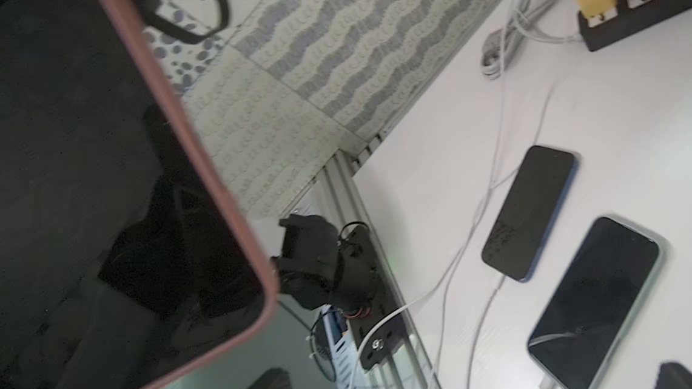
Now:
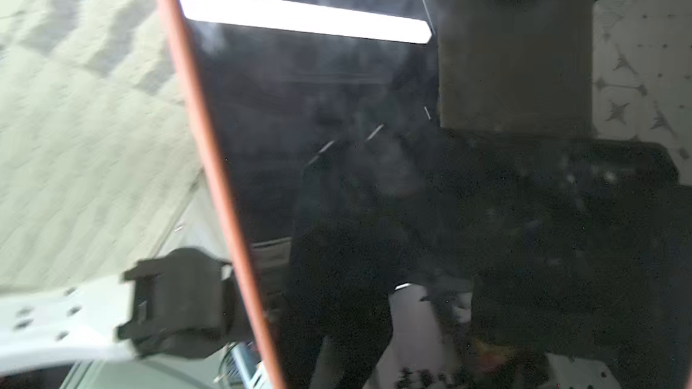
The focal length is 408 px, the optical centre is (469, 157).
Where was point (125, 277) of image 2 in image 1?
[280, 222]
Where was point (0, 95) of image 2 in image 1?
[211, 81]
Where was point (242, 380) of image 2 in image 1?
[327, 343]
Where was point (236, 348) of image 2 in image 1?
[327, 316]
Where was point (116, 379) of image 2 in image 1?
hidden
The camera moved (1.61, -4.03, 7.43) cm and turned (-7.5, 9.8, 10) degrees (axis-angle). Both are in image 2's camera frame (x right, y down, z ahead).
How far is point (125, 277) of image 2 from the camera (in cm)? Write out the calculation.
In image 1: (280, 222)
Lens distortion: small, but non-square pixels can throw off triangulation
Estimated depth ≈ 36.7 cm
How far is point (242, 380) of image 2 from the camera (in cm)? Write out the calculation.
In image 1: (327, 343)
Lens distortion: small, but non-square pixels can throw off triangulation
Estimated depth ≈ 48.4 cm
